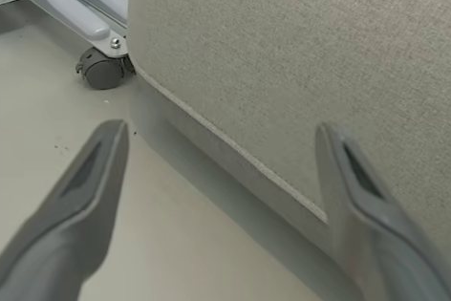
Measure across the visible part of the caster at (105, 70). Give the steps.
Real span ≈ 6.5 cm
Edge pixels: (85, 50), (120, 85)
Span in the image = √((120 - 85)² + (85 - 50)²) = 49 px
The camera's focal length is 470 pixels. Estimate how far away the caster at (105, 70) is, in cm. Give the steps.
Depth = focal length × real span / span in the image = 470 × 6.5 / 49 = 62.3 cm
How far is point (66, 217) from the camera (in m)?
0.075
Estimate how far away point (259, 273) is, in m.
0.478
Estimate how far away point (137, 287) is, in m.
0.446
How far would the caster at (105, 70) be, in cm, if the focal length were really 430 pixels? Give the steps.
Depth = focal length × real span / span in the image = 430 × 6.5 / 49 = 57.0 cm
